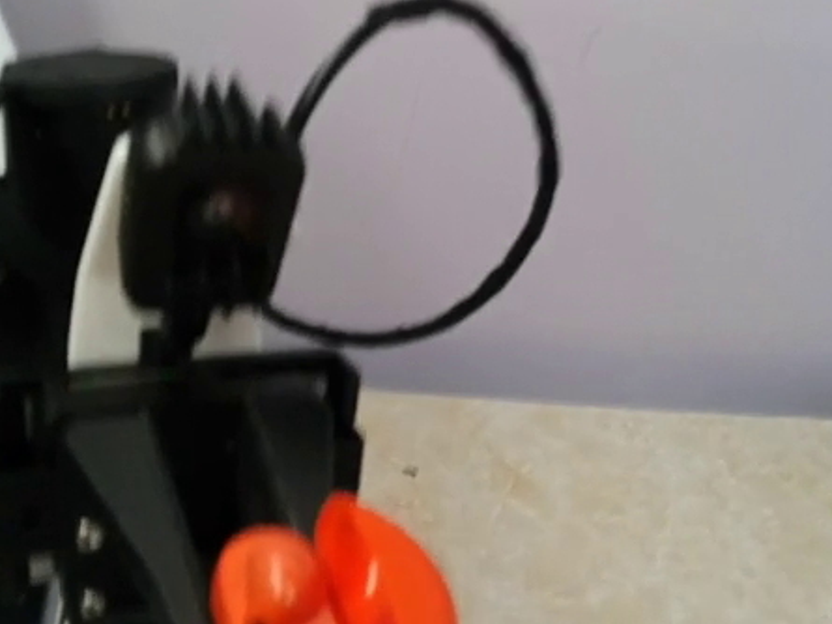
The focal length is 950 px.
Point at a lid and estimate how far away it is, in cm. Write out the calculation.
Location: (389, 593)
Edges: (339, 621), (446, 584)
Size in pixels = √((446 − 339)² + (621 − 584)²) = 113 px
Real size ≈ 2.1 cm
Depth = focal length × real size / size in pixels = 950 × 2.1 / 113 = 17.7 cm
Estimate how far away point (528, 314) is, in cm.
79.9
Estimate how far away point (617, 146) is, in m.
0.716
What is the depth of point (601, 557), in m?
0.648
